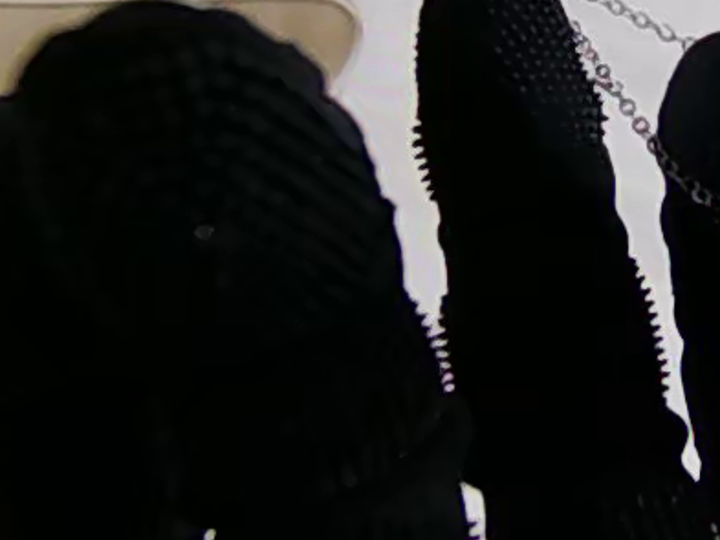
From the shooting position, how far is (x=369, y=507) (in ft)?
0.269

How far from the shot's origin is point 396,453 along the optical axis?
83 mm

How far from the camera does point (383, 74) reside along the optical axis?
309 mm

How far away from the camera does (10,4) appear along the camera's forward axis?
0.323m

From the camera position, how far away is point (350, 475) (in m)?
0.082

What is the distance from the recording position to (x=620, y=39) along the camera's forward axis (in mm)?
304
